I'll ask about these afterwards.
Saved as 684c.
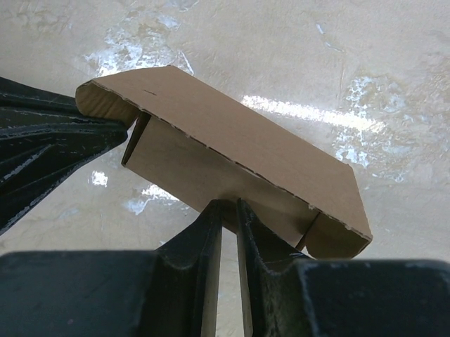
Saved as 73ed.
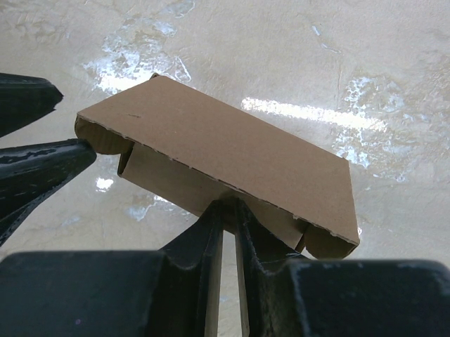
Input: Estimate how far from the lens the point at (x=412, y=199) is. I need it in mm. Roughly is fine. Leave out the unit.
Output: 235
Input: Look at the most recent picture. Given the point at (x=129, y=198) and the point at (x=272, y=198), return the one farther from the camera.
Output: point at (x=129, y=198)
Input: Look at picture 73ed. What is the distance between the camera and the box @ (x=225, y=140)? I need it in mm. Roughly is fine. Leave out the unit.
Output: 116
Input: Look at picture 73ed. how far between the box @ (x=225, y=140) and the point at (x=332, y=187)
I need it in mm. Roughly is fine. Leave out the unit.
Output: 49
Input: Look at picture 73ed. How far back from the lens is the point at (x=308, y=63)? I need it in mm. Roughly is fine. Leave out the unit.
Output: 230
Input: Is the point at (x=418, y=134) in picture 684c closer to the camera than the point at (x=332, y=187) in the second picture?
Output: no
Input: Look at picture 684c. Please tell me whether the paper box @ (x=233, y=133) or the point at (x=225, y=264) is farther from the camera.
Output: point at (x=225, y=264)
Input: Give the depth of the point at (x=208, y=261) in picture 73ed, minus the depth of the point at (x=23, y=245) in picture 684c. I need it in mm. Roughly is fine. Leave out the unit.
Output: -202
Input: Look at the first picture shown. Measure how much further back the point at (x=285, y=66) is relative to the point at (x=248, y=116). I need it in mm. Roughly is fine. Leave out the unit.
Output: 93
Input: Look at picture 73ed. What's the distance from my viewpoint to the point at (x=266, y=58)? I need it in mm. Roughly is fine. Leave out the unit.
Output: 233
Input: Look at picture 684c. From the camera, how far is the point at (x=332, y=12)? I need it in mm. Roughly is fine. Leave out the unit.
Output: 224
